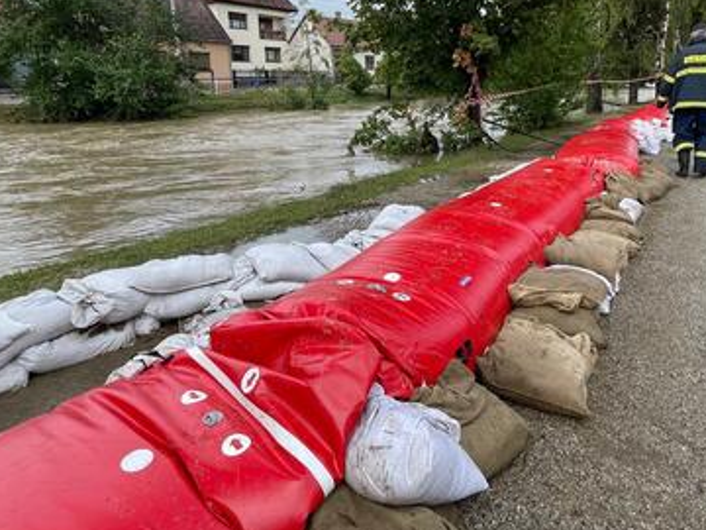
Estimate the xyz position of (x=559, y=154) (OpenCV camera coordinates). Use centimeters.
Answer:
(224, -120, 675)

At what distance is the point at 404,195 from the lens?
293 inches

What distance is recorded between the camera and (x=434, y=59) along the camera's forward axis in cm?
1062

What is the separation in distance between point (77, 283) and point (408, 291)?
1962mm

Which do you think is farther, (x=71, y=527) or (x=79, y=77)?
(x=79, y=77)

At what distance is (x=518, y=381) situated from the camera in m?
2.68

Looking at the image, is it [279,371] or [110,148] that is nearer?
[279,371]

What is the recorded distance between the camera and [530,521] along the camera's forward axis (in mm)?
2114

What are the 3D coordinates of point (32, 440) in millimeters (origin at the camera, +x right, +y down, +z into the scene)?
(-883, 489, 1890)

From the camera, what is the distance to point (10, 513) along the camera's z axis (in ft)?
5.33

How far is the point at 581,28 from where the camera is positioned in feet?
40.8

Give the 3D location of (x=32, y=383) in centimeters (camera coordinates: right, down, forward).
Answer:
(-156, 58, 333)

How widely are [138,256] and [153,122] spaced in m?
20.3

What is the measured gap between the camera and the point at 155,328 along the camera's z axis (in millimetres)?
3808

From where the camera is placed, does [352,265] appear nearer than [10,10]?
Yes

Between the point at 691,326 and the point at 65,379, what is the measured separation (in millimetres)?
3312

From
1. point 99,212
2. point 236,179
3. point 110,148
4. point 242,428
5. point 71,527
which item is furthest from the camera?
point 110,148

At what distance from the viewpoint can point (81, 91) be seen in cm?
2448

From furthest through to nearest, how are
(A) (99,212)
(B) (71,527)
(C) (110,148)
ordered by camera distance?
(C) (110,148)
(A) (99,212)
(B) (71,527)

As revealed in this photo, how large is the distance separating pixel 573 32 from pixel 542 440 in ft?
37.8

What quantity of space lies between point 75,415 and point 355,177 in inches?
318

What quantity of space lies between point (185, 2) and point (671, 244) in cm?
4222

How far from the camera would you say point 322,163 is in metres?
11.6
